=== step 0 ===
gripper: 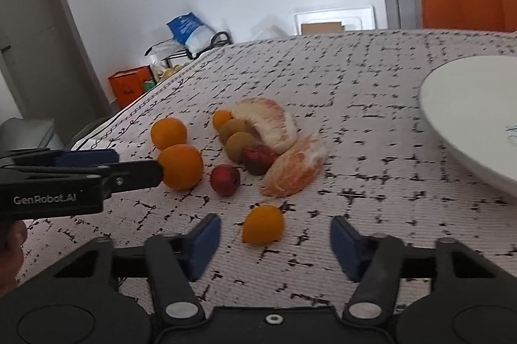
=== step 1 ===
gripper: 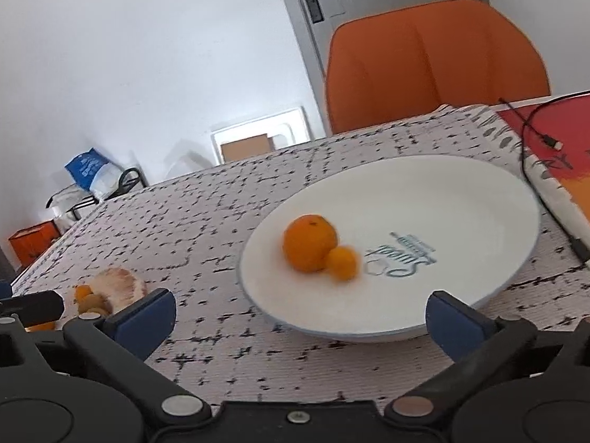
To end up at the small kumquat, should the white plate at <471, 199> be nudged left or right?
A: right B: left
B
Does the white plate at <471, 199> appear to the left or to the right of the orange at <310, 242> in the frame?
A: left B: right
B
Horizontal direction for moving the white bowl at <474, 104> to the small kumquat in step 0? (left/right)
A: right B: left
B
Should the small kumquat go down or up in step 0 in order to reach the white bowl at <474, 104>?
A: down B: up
B
